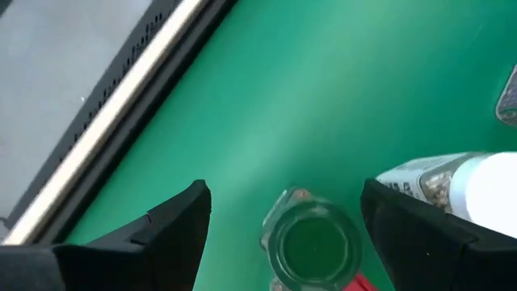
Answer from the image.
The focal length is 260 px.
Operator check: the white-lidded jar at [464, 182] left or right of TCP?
Confirmed: right.
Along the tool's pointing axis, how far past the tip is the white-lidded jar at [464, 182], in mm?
The white-lidded jar at [464, 182] is 18 millimeters ahead.
